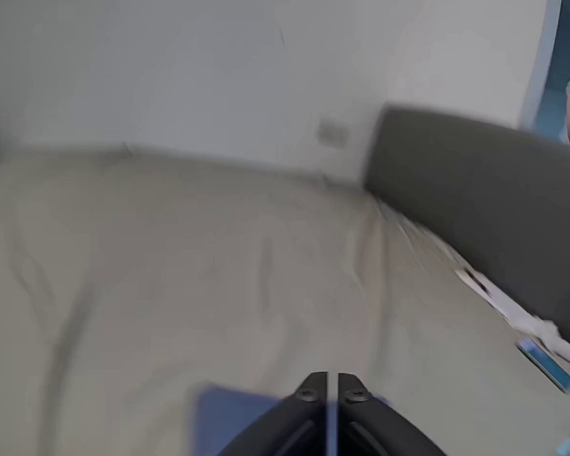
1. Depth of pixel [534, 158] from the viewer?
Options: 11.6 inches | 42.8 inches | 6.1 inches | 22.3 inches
22.3 inches
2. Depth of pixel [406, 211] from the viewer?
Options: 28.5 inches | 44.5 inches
44.5 inches
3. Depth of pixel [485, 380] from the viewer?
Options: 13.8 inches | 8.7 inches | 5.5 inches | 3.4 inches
13.8 inches
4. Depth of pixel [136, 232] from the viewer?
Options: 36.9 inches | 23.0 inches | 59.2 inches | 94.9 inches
23.0 inches
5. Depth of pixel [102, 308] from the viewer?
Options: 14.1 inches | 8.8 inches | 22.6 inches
14.1 inches
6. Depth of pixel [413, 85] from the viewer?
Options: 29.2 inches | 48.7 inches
48.7 inches
